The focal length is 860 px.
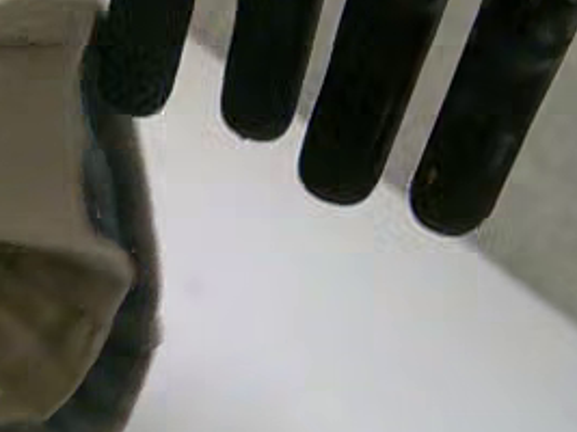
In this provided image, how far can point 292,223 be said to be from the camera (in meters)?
0.518

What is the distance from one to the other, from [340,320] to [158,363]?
140mm

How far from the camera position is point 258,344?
0.377 metres

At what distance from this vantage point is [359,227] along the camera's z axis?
0.579m

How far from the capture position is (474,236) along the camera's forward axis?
69.4 centimetres

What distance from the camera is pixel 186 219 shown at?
1.444ft

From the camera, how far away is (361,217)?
60.4 centimetres

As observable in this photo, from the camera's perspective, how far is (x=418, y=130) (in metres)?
0.695

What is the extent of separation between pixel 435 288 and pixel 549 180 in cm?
16.0

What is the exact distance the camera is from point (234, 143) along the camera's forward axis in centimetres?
57.7

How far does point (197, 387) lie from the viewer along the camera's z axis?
0.327m

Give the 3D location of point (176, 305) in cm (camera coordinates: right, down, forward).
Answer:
(-4.8, 3.9, 36.3)

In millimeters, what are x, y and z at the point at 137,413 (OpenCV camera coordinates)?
(-54, 71, 296)

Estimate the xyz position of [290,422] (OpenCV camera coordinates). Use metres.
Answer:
(0.001, 0.084, 0.344)
